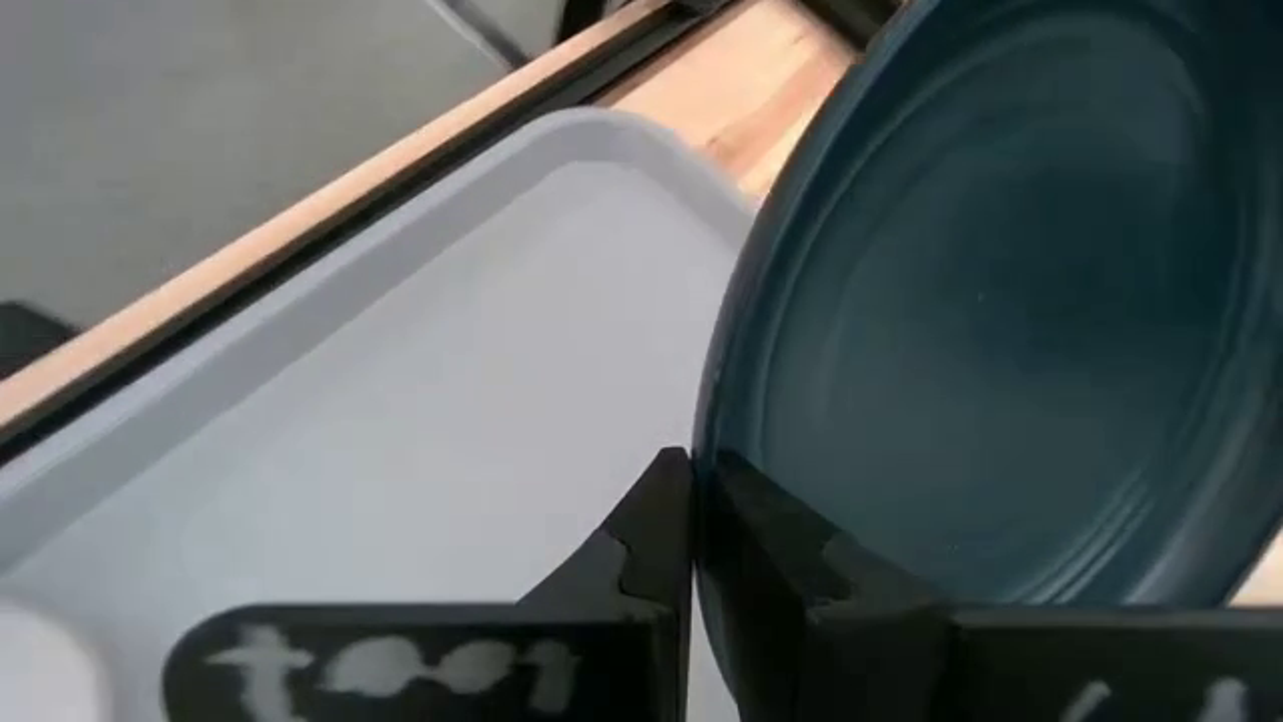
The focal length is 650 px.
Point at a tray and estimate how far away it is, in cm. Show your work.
Pixel: (470, 362)
Edges: (89, 643), (750, 210)
Size in pixels = sqrt((750 - 89)**2 + (643 - 210)**2) = 790 px
True size ~ 34.4 cm
Depth = focal length * true size / size in pixels = 650 * 34.4 / 790 = 28.3 cm
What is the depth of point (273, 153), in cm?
120.1
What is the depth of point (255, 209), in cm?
114.9
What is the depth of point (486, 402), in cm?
29.6
